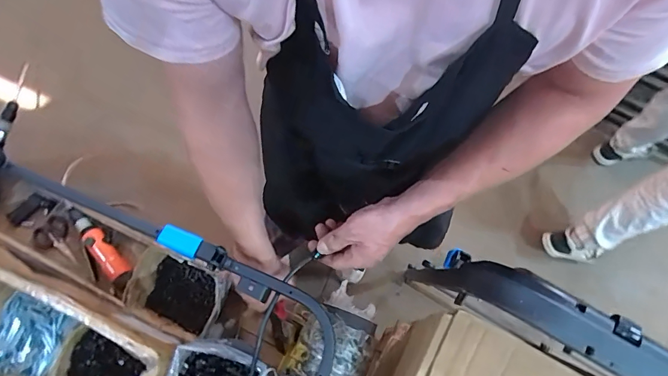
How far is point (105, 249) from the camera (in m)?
0.760
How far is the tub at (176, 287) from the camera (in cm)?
71.0
